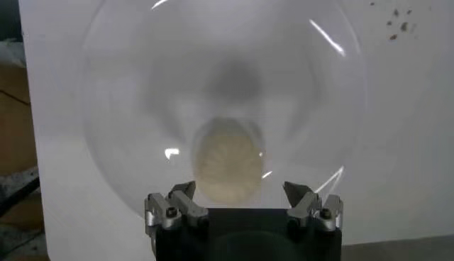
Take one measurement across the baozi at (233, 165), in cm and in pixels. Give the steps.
True size ≈ 8.2 cm
Edges: (194, 165), (262, 165)
Apparent size = 262 − 194 = 68 px
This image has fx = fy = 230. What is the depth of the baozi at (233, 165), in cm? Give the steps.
Distance = focal length × true size ÷ apparent size = 230 × 8.2 ÷ 68 = 27.7 cm
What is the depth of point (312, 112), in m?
0.278
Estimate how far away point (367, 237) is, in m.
0.305
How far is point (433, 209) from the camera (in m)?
0.309
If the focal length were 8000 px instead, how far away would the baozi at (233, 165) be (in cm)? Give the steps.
Distance = focal length × true size ÷ apparent size = 8000 × 8.2 ÷ 68 = 964.7 cm
